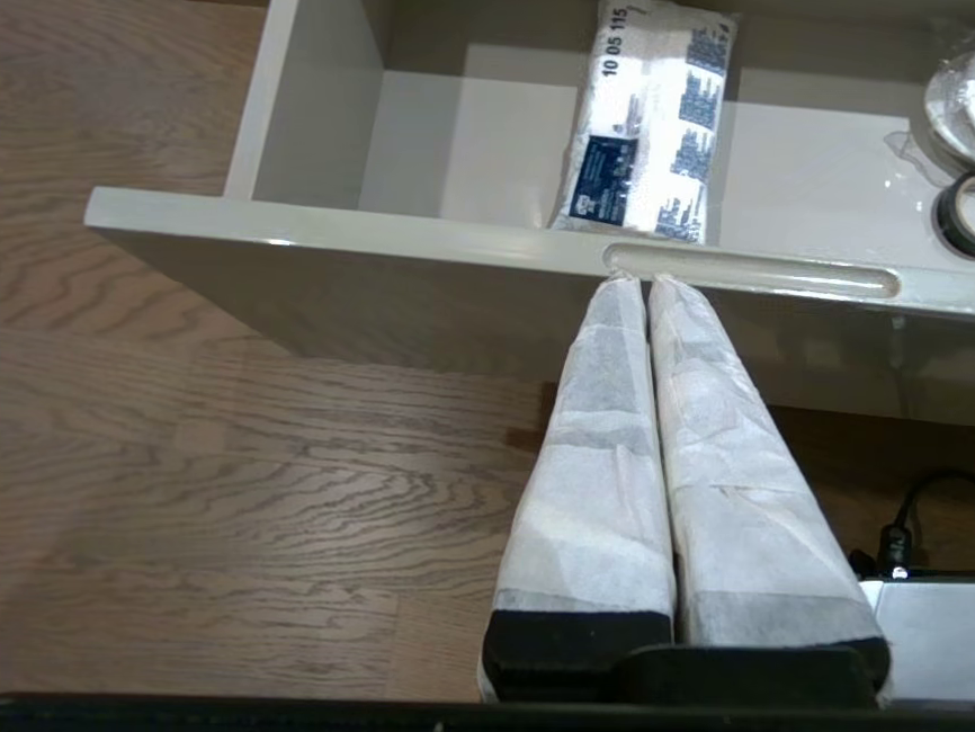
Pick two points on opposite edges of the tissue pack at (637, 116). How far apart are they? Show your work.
Real size ≈ 10.2 cm
Endpoints: (579, 108), (719, 129)
Size in the image = √((719 − 579)² + (129 − 108)²) = 142 px
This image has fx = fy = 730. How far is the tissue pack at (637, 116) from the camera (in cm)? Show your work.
Distance = focal length × real size ÷ size in the image = 730 × 10.2 ÷ 142 = 52.4 cm
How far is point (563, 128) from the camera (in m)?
0.56
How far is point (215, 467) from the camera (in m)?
0.89
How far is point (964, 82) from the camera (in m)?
0.51
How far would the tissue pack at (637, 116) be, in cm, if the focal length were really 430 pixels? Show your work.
Distance = focal length × real size ÷ size in the image = 430 × 10.2 ÷ 142 = 30.9 cm
